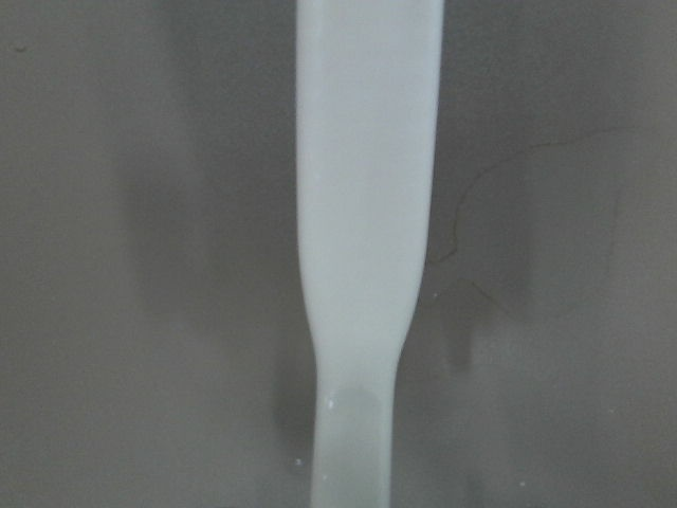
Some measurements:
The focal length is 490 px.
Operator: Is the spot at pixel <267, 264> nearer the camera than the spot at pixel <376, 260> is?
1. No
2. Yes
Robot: 1
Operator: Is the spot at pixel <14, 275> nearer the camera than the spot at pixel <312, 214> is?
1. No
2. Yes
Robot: 1
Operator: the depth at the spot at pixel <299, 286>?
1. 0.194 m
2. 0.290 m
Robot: 1
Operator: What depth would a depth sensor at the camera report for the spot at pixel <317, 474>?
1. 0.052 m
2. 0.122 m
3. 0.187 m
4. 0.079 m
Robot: 3
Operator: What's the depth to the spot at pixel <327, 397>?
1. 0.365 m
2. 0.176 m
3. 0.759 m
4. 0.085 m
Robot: 2
